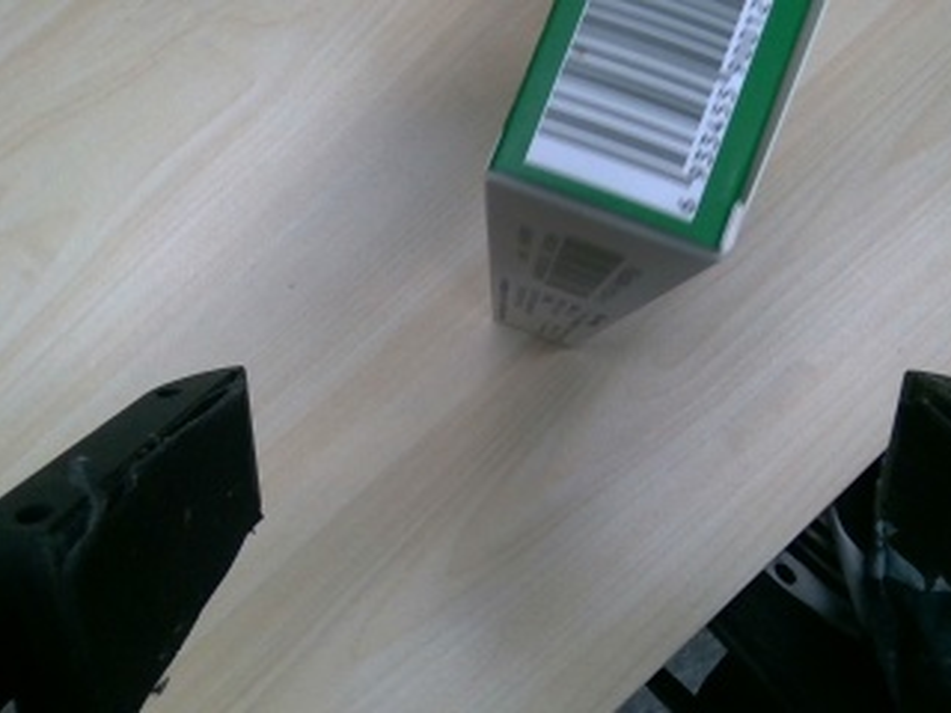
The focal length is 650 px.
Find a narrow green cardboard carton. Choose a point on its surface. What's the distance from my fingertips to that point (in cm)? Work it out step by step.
Where the fingertips would meet: pixel (562, 399), depth ~ 11.4 cm
Narrow green cardboard carton: pixel (646, 114), depth ~ 7.0 cm
Forward = object depth - fingertip depth = 7.0 - 11.4 = -4.4 cm
Right of the fingertips ~ 0.5 cm
Down from the fingertips ~ -3.4 cm
Straight-line distance = sqrt(forward**2 + right**2 + down**2) = sqrt((-4.4)**2 + 0.5**2 + (-3.4)**2) = 5.6 cm
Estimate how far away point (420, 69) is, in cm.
21.4
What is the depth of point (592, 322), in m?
0.14
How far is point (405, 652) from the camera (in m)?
0.20
